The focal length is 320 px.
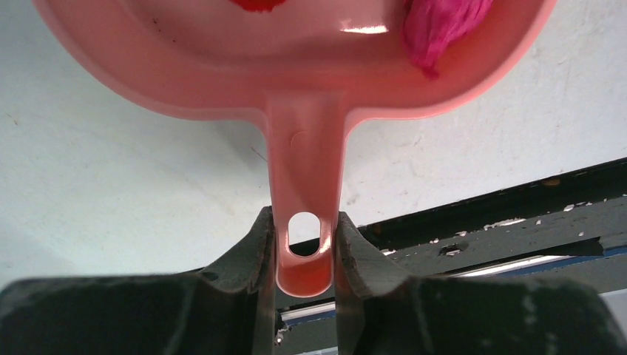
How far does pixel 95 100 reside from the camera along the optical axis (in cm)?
12.6

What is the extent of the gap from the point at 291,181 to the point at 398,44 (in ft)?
0.20

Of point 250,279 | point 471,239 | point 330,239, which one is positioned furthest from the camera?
point 471,239

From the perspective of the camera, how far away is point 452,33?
101 mm

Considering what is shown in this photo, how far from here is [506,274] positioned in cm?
23.0

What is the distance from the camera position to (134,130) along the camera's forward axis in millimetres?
136

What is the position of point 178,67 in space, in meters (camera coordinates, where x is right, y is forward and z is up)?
(-0.046, 0.108, 0.038)

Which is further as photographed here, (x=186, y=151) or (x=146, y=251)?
(x=146, y=251)

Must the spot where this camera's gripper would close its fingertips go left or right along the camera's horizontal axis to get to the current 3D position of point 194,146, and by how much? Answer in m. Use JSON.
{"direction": "left", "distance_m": 0.053}

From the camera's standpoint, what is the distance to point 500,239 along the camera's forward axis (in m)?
0.20

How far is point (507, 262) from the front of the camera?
0.22 metres

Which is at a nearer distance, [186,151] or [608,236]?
[186,151]

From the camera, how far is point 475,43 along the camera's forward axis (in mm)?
101

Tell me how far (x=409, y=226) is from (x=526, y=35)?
0.419 ft

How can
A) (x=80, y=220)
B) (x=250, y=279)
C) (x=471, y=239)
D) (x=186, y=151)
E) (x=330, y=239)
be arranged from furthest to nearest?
1. (x=471, y=239)
2. (x=80, y=220)
3. (x=186, y=151)
4. (x=330, y=239)
5. (x=250, y=279)

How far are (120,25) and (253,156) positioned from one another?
0.231 feet

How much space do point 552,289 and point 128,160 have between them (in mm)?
158

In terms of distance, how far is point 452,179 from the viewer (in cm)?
16.8

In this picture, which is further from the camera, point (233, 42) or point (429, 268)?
point (429, 268)

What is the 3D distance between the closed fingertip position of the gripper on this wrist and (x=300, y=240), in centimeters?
3.9

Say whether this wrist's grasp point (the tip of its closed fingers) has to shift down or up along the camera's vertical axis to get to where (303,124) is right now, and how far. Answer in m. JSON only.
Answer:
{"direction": "up", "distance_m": 0.035}

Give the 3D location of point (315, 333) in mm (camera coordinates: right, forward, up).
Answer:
(0, 263, -128)

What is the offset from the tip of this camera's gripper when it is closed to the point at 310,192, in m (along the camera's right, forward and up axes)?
(0.000, -0.036, 0.013)

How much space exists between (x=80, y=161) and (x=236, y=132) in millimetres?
74

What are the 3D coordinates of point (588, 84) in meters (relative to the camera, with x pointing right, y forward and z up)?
(0.120, 0.138, 0.041)

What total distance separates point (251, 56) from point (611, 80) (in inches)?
6.04

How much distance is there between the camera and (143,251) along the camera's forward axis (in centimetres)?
18.7
